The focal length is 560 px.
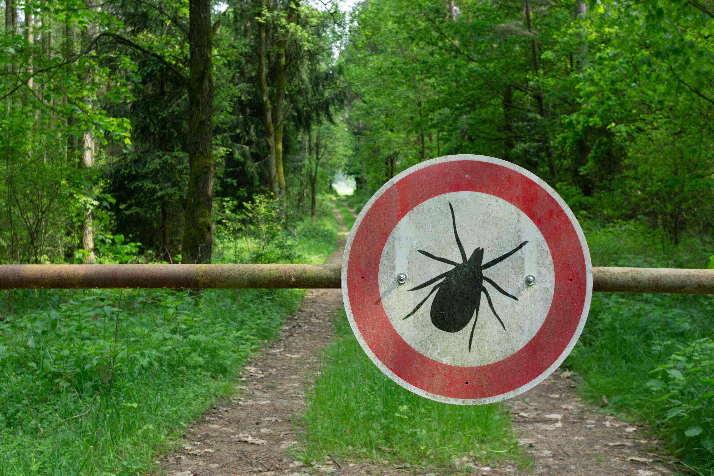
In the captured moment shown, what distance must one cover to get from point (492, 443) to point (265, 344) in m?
4.60

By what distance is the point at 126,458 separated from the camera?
396 centimetres

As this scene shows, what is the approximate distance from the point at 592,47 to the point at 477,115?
5950 millimetres

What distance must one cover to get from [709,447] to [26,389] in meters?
5.47

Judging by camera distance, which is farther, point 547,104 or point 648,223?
point 547,104

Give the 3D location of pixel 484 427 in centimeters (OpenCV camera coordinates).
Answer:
(109, 162, 482)

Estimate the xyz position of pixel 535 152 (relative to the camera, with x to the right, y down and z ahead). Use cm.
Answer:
(591, -282, 1864)

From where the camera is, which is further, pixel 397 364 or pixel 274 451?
pixel 274 451

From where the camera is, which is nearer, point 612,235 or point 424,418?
point 424,418

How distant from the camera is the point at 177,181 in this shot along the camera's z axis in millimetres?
17609

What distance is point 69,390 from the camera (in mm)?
4863

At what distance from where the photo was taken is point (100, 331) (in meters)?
6.61

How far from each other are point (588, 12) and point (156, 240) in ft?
47.7

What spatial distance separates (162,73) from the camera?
59.5 feet

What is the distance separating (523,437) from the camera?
16.5 ft

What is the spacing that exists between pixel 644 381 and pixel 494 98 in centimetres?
1493

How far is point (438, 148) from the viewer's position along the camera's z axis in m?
29.7

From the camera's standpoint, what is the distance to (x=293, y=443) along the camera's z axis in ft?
15.4

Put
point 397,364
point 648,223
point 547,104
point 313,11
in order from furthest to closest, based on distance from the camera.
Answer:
1. point 547,104
2. point 313,11
3. point 648,223
4. point 397,364

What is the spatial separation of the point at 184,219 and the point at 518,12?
1326 cm

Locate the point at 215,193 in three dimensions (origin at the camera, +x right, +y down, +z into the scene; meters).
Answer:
(-5.62, -1.79, 22.39)

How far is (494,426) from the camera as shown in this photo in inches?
191

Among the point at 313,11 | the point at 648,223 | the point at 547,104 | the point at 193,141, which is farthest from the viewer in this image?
the point at 547,104
